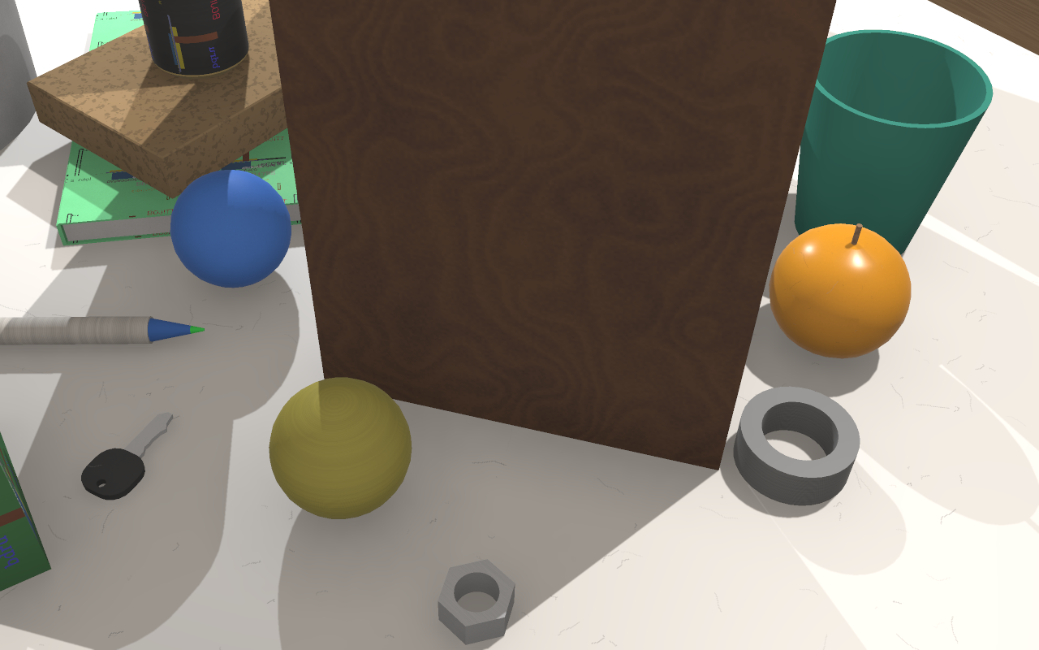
**What's the range from the camera to the nut at (473,582), in inches? Tell me briefly.**
16.4 inches.

**In terms of distance to the camera, which is greater: the ball at (230,228) or pixel (853,26)? Tell me briefly.**
Pixel (853,26) is the farther one.

**distance from camera to pixel (856,331), in inches? Tell me briefly.**
That's 18.9 inches.

